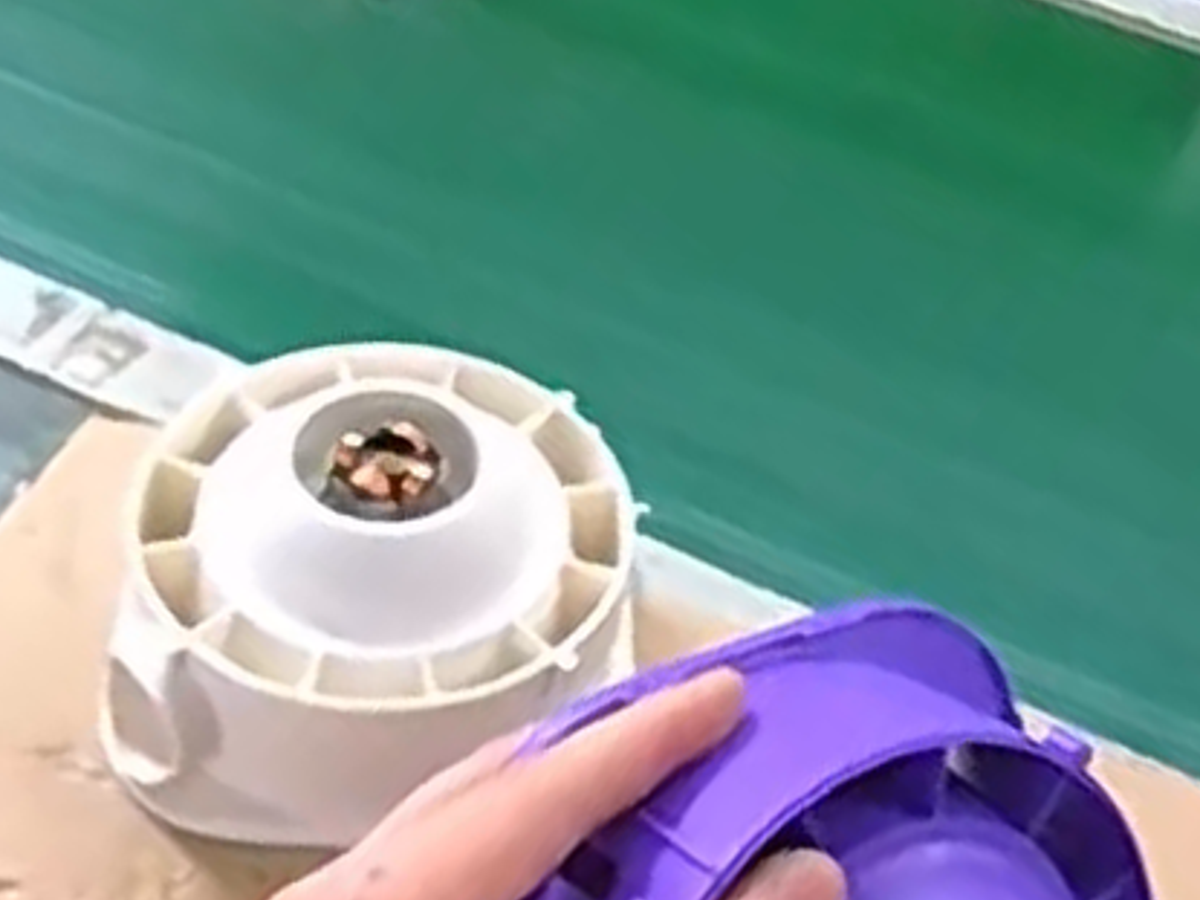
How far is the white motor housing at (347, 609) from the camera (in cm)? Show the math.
Edge pixels: (110, 626), (634, 626)
True size ≈ 13.9 cm
Apparent size = 634 - 110 = 524 px
Focal length ≈ 1880 px
Distance from the camera = focal length * true size / apparent size = 1880 * 13.9 / 524 = 49.9 cm
